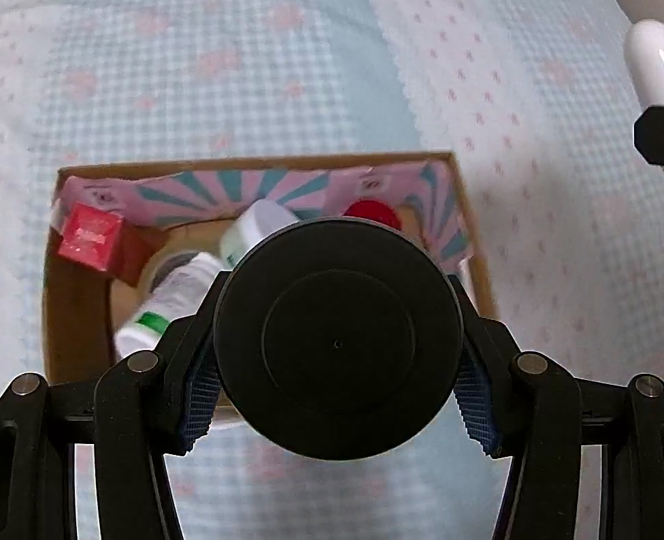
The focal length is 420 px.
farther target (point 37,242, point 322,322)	Point 37,242
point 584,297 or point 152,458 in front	Point 152,458
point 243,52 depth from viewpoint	0.39m
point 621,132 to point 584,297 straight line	0.23m
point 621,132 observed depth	0.42m
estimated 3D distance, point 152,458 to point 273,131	0.36m
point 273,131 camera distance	0.38m
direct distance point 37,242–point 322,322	0.37m
